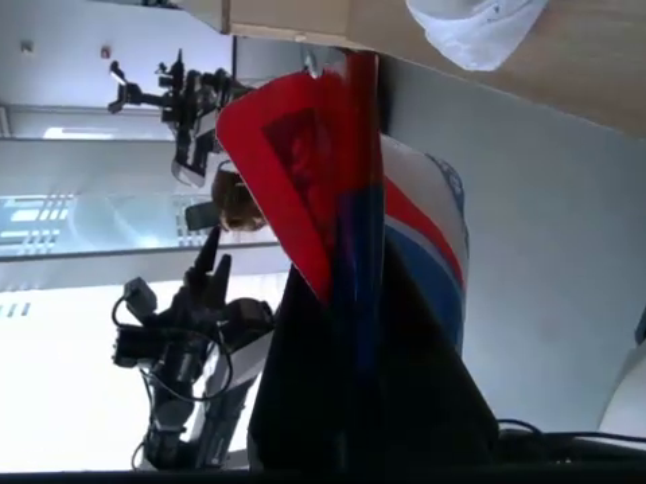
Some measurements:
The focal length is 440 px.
**How far away from the viewer does the surface at (619, 234) sit, in cm? Number only.**
113.9

**How far does the camera sit from the surface at (88, 49), in cm? Number only.**
396.2

**Give the depth of the surface at (606, 118) relative to the camera. Answer in cm. Number only.**
41.1

**The surface at (183, 97) is how far from the camera, in cm? Number only.**
186.2

